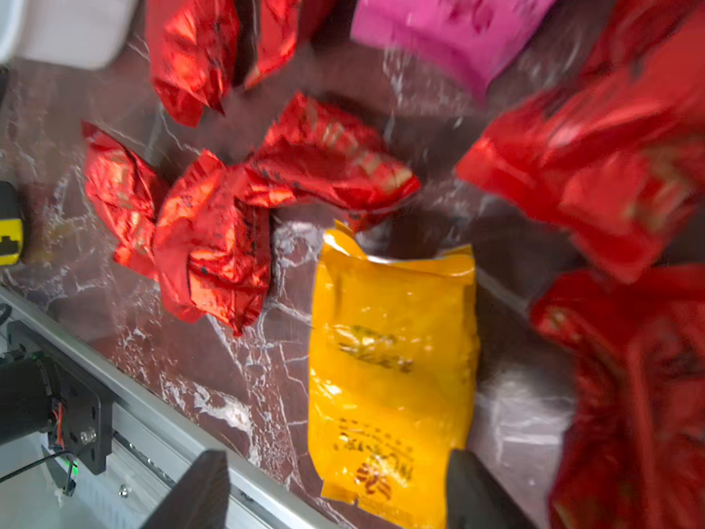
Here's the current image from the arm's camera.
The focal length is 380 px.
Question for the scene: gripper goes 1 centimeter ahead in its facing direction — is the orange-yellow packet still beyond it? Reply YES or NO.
YES
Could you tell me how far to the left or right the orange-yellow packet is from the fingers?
right by 1.7 centimeters
